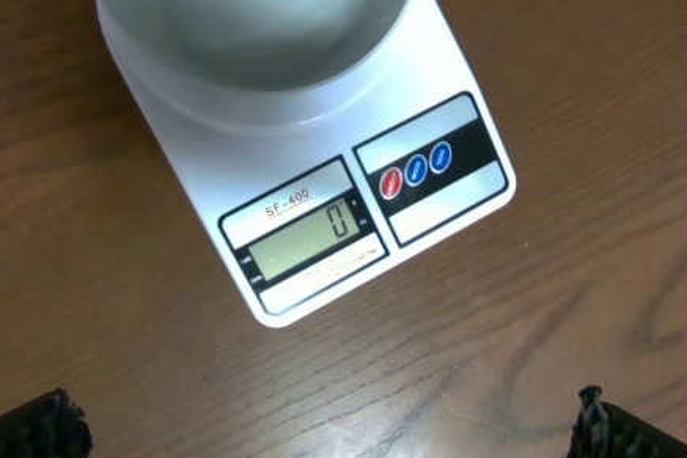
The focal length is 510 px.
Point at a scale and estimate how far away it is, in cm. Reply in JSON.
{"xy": [340, 170], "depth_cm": 24.7}
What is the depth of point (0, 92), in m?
0.245
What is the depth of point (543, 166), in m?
0.284
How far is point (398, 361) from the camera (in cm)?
27.2
